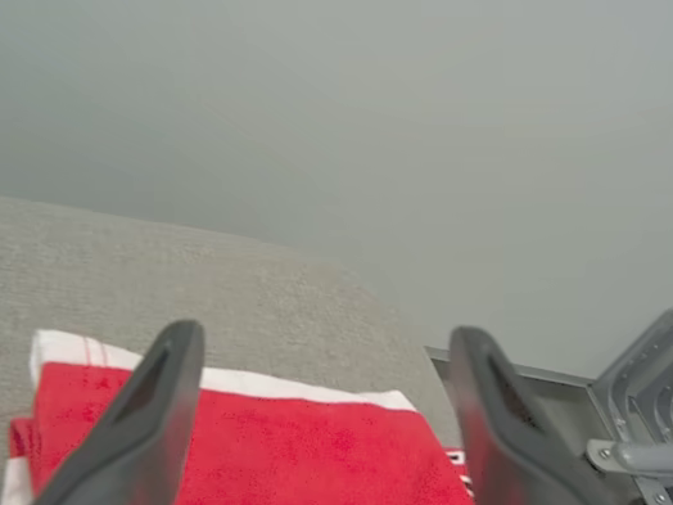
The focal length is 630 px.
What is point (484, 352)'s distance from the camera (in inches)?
3.91

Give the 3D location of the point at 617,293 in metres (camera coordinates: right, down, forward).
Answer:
(0.393, 0.057, 0.880)

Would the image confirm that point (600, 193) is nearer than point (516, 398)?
No

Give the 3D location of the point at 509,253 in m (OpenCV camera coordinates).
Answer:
(0.215, 0.002, 0.789)

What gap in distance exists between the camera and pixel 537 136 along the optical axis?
68.3cm

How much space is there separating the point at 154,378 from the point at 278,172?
0.570 meters

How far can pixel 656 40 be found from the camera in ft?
2.072

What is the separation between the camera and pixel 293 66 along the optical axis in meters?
0.585

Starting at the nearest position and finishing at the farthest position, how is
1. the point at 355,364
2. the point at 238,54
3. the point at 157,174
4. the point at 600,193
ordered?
the point at 355,364
the point at 238,54
the point at 157,174
the point at 600,193

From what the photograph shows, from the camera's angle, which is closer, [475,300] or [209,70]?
[209,70]

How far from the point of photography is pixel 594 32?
0.614 m

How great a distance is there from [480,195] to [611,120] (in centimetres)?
15.6

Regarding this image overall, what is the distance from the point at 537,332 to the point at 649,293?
6.46 inches

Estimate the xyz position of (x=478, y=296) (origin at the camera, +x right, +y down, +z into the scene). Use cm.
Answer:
(18.7, 5.8, 83.2)

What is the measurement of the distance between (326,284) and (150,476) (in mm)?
298

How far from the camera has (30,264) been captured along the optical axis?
0.937 ft

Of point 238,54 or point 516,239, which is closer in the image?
point 238,54

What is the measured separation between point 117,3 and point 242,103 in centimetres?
13.2

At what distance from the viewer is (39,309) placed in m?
0.266

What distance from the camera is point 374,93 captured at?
2.022 feet

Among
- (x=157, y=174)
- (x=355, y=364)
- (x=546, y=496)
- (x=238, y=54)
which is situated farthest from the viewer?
(x=157, y=174)

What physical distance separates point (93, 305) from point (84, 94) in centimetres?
34.8

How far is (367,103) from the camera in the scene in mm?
620
